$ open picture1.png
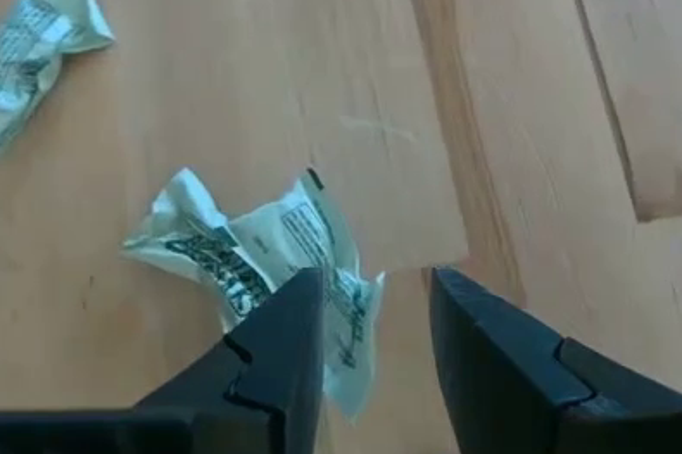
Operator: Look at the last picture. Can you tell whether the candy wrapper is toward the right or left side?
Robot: Left
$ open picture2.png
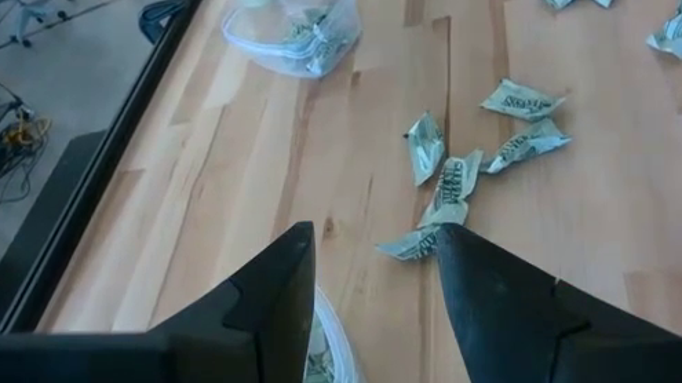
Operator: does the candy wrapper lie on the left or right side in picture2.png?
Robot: Right
